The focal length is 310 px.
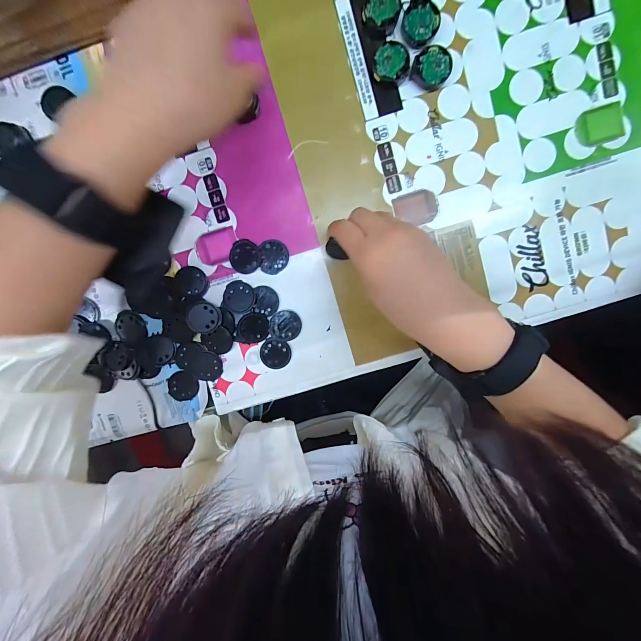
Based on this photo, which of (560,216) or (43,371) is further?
(560,216)

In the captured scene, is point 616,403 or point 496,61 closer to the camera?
point 496,61

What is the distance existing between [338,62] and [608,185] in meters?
0.261

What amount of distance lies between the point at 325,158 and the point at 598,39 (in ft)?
0.801

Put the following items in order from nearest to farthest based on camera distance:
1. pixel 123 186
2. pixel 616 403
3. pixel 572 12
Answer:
1. pixel 123 186
2. pixel 572 12
3. pixel 616 403

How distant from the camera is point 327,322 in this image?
29.2 cm

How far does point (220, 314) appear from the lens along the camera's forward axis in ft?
0.935

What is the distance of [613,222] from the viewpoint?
27.1 centimetres

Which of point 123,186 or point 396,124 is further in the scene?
point 396,124

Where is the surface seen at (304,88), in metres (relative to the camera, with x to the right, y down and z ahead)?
(-0.014, -0.207, 0.275)

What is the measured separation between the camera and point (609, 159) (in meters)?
0.267

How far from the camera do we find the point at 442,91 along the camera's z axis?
0.264 metres

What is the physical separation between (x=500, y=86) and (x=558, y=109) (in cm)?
5.3

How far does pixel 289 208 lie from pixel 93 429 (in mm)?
293

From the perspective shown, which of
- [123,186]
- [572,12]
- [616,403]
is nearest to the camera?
[123,186]

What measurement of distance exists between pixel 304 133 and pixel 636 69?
28.2cm

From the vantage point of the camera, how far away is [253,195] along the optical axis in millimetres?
279

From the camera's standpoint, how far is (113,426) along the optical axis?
1.019 feet

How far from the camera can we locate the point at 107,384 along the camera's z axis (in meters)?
0.301

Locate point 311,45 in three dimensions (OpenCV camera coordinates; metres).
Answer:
(-0.008, -0.242, 0.271)

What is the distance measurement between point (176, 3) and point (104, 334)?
0.260 meters

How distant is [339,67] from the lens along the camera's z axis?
27.5cm

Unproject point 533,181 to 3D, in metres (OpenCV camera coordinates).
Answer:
(0.187, -0.122, 0.270)
